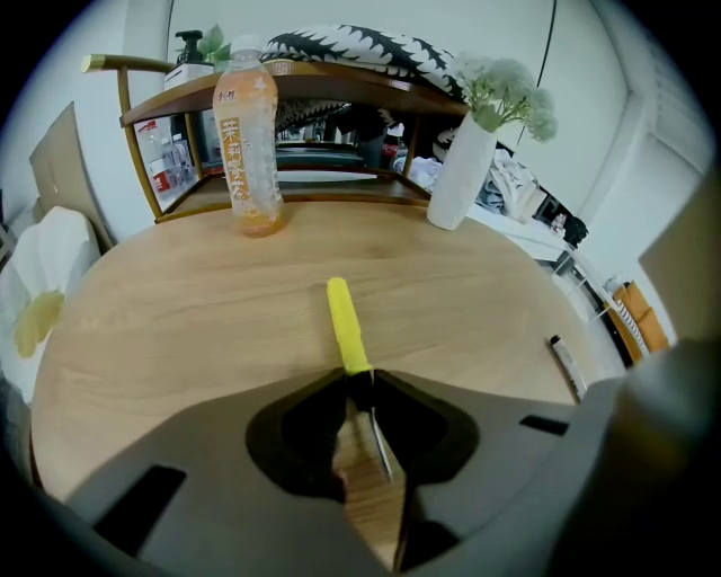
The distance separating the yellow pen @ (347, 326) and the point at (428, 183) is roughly 0.808 m.
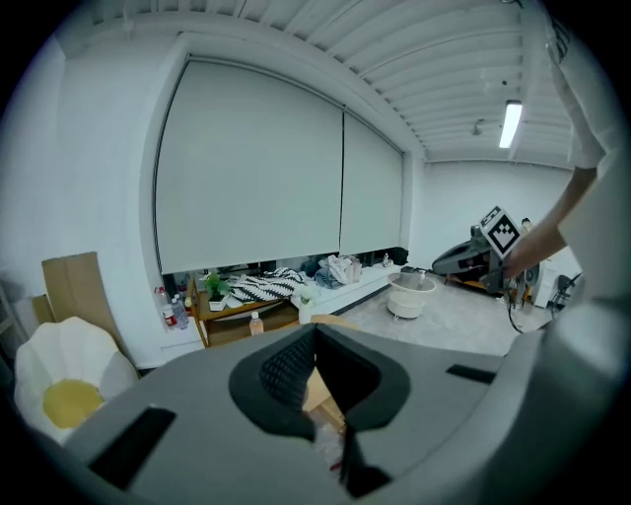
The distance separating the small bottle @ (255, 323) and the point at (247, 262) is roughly 0.644 m.
